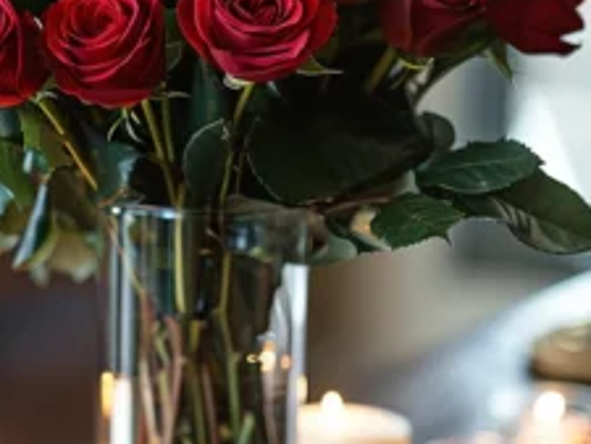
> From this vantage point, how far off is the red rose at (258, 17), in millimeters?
1590 millimeters
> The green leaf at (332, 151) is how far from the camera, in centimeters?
166.6 centimeters
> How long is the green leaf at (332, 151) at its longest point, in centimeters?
8.5 centimeters
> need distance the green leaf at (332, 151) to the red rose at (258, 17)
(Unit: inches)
4.1 inches
